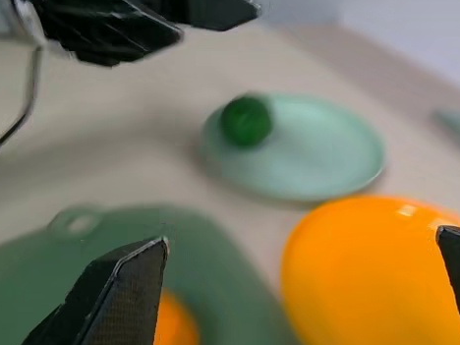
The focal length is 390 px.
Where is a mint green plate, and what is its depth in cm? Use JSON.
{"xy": [298, 145], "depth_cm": 43.6}
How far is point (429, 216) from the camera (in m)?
0.341
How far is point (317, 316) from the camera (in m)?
0.272
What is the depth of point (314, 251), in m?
0.319
